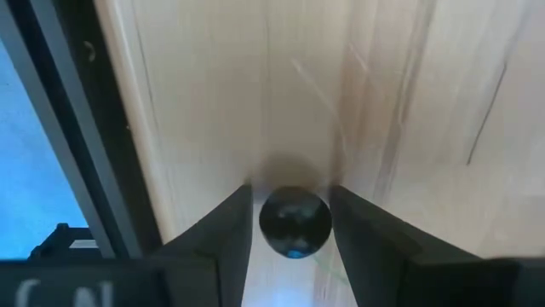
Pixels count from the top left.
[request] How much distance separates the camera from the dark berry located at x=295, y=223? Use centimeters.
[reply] It's 9.0 cm away.
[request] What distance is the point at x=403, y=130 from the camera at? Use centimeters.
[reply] Depth: 9.0 cm.
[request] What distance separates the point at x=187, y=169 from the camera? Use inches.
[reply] Roughly 4.0 in from the viewpoint.
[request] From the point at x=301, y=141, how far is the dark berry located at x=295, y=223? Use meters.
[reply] That's roughly 0.027 m.
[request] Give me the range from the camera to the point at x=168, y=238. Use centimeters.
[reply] Depth: 12.1 cm.
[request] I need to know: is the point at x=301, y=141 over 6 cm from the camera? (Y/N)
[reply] Y
